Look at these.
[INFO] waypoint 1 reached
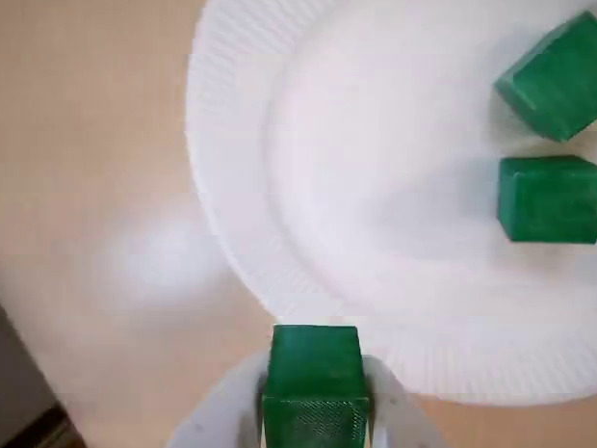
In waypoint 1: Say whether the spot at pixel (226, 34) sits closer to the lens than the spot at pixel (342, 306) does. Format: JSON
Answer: {"answer": true}
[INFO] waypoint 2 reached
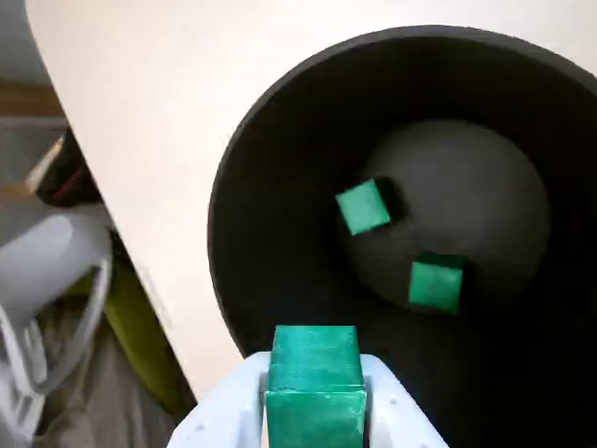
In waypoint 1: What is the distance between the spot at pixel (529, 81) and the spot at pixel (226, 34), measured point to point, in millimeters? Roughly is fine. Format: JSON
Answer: {"answer_mm": 88}
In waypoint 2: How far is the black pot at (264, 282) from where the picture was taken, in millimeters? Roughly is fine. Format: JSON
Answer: {"answer_mm": 177}
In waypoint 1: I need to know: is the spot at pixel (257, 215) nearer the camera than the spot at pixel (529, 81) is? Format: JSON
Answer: {"answer": false}
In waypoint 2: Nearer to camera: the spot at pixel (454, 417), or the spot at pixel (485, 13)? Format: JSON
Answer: {"answer": "spot at pixel (454, 417)"}
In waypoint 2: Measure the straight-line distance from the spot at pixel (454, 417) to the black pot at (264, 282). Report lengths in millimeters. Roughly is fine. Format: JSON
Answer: {"answer_mm": 105}
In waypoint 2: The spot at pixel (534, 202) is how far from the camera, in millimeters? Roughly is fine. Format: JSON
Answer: {"answer_mm": 174}
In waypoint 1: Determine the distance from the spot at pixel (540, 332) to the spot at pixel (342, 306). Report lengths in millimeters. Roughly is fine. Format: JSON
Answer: {"answer_mm": 68}
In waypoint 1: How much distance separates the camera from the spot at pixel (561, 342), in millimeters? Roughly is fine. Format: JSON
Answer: {"answer_mm": 119}
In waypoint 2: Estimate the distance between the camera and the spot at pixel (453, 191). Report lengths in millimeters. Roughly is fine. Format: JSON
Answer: {"answer_mm": 188}
